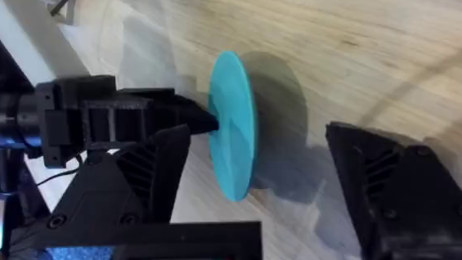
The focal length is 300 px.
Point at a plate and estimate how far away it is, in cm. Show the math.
Location: (235, 126)
Edge pixels: (231, 51), (234, 201)
Size in pixels = sqrt((234 - 231)**2 + (201 - 51)**2) = 150 px
True size ~ 11.0 cm
Distance = focal length * true size / size in pixels = 300 * 11.0 / 150 = 22.0 cm
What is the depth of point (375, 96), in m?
0.190
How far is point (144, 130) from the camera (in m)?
0.228
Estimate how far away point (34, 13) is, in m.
0.248
